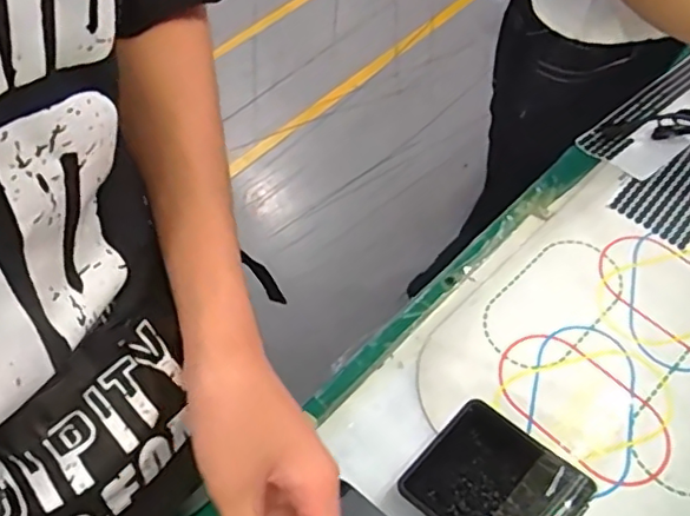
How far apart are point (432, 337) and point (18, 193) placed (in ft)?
1.798

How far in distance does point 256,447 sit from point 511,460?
1.223 feet

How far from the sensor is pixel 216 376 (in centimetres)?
32.8

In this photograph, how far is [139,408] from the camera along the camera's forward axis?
359mm

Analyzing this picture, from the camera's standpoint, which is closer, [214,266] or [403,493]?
[214,266]

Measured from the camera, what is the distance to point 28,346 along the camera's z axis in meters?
0.279

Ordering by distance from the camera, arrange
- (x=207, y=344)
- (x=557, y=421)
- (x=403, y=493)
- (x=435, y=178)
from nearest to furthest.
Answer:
(x=207, y=344)
(x=403, y=493)
(x=557, y=421)
(x=435, y=178)

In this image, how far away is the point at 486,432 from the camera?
25.30 inches

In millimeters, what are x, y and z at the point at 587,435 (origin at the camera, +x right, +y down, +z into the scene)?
(245, 179, 665)

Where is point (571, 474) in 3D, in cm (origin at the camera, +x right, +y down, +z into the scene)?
(20.1, 19.3, 58.6)

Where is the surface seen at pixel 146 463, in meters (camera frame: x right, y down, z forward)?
(-0.110, 0.115, 0.370)

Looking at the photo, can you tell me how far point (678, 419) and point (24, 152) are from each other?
65.6cm

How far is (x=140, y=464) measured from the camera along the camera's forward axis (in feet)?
1.201

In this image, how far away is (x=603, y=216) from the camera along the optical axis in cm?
81.9

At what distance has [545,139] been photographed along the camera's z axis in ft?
2.943

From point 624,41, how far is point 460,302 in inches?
14.86

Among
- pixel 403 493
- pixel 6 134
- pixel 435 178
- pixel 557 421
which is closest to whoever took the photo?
pixel 6 134

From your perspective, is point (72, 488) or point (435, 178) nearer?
point (72, 488)

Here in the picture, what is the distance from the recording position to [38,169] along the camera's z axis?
0.855 feet

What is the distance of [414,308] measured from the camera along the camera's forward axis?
0.771 metres

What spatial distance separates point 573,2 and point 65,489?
29.05 inches

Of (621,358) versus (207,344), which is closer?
(207,344)

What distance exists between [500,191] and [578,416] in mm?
427
